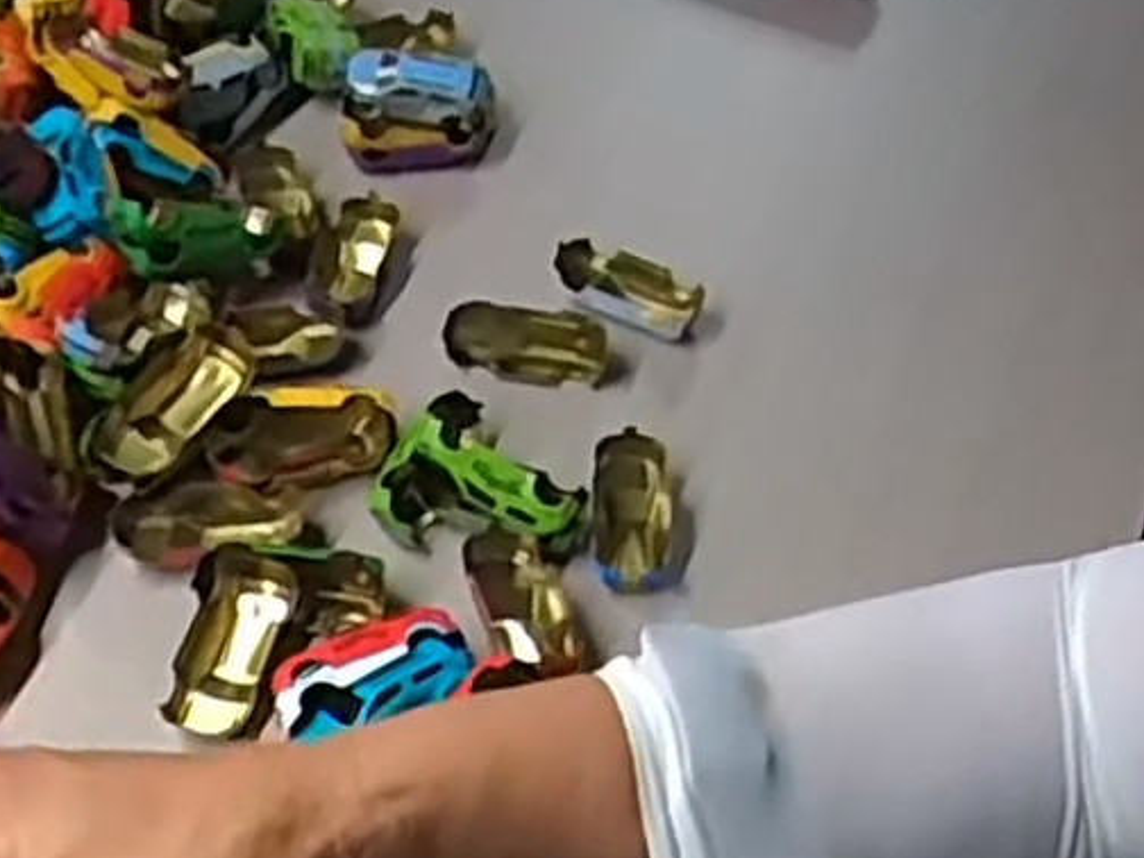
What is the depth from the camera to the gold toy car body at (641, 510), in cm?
54.2
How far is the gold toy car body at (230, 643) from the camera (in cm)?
49.5
